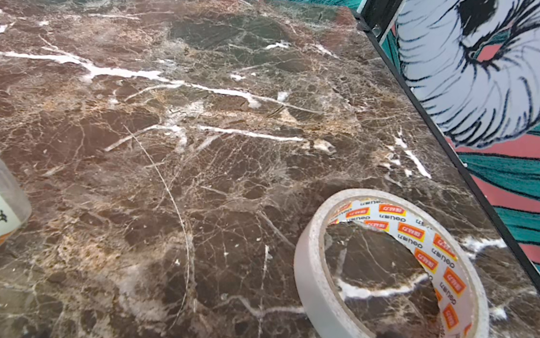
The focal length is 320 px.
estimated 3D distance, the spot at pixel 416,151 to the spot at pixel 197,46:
0.205 m.
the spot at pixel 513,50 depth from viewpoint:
0.331 m.
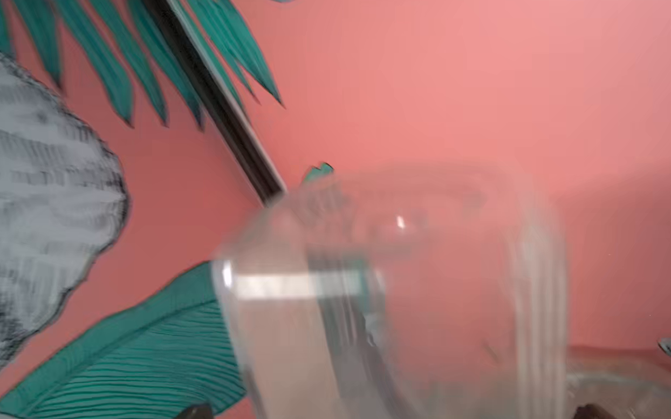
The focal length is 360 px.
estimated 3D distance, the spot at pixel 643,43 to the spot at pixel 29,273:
0.644 m.
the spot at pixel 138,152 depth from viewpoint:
0.580 m.
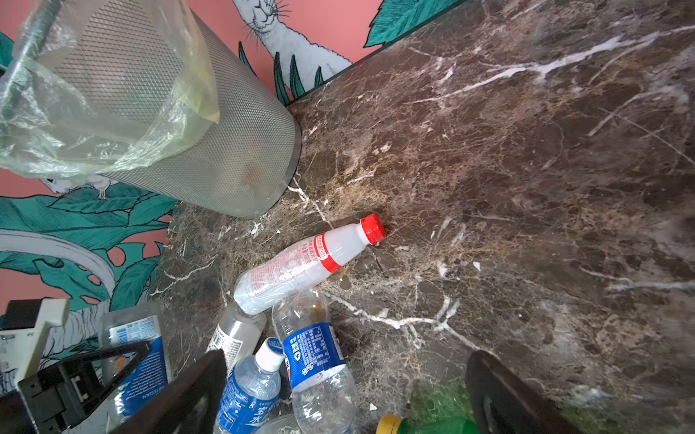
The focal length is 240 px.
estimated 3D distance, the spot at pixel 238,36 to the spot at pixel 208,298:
0.445 m.
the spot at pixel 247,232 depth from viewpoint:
0.450 m.
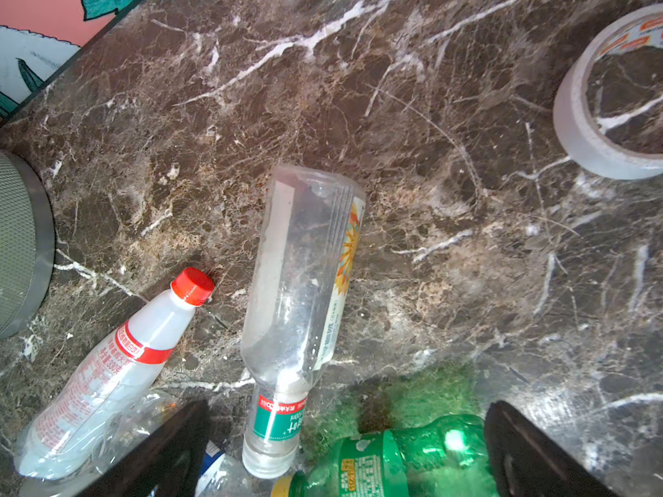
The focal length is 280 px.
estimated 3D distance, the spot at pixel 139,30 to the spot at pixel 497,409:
0.421 m.
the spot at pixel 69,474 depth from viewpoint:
0.252 m.
